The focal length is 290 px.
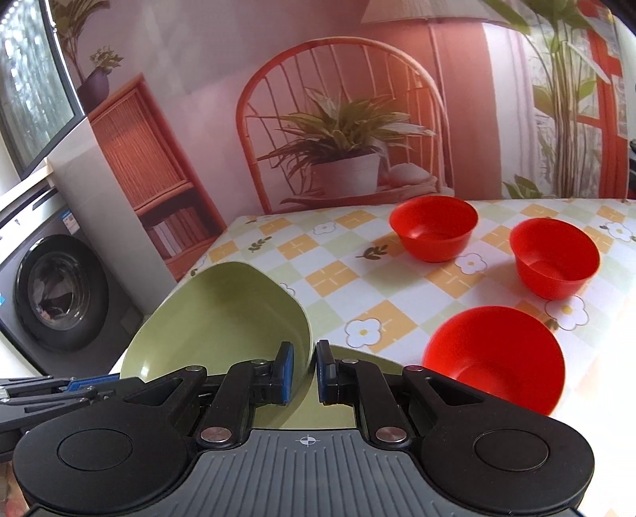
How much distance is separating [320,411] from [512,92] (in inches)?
24.70

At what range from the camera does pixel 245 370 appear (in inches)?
3.54

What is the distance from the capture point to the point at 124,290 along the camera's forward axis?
1343 millimetres

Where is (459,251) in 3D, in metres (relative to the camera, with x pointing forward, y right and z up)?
(0.332, 0.192, 0.032)

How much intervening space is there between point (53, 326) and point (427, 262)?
1332 mm

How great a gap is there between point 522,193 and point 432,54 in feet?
1.14

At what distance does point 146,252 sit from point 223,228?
657 millimetres

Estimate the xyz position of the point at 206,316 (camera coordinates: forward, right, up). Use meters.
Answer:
(0.212, -0.072, -0.029)

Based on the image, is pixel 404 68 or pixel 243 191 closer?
pixel 404 68

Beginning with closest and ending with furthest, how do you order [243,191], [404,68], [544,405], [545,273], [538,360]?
[544,405] → [538,360] → [545,273] → [404,68] → [243,191]

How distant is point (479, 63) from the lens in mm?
363

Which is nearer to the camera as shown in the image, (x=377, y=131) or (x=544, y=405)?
(x=544, y=405)

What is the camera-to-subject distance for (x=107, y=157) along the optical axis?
22.56 inches

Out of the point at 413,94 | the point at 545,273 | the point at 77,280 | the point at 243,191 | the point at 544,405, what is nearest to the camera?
the point at 544,405

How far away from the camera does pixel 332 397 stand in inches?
3.70

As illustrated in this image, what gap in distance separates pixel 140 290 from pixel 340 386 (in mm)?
1507

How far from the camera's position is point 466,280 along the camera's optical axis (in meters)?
0.32

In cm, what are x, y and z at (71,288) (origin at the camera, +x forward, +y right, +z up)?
(110.0, -111.3, -5.3)

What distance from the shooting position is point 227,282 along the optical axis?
21.4cm

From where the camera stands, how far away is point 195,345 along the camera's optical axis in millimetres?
201

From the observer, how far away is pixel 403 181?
0.58m

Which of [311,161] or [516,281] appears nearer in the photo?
[516,281]

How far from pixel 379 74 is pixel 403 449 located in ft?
1.84
